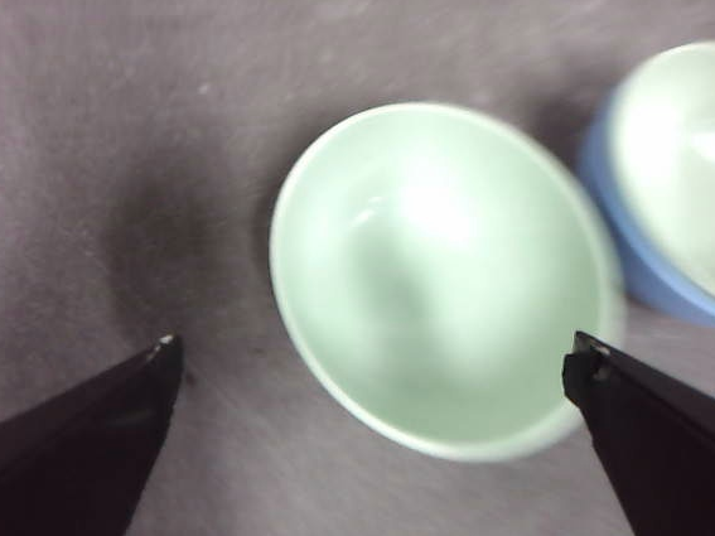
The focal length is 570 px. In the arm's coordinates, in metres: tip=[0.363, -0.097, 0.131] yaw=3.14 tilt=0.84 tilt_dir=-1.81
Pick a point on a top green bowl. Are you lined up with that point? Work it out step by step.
Top green bowl: pixel (441, 261)
Where the gripper would land if it went straight down: (306, 425)
Offset right in the picture ~ 0.059 m
Offset up in the picture ~ 0.074 m
Picture right, in the arm's axes = (cos(yaw), sin(yaw)) = (cos(3.14), sin(3.14)) = (-1.000, 0.002)
Picture up, in the arm's axes = (-sin(yaw), cos(yaw)) = (-0.002, -1.000)
Move = offset right * picture right + offset up * picture up = 0.059 * (-1.000, 0.002) + 0.074 * (-0.002, -1.000) = (-0.059, -0.074) m
Target = tip + move = (0.363, -0.097) + (-0.059, -0.074) = (0.304, -0.171) m
Distance to move = sqrt((-0.059)**2 + (-0.074)**2) = 0.095 m
Lined up (within 0.02 m)? 0.095 >= 0.02, so no
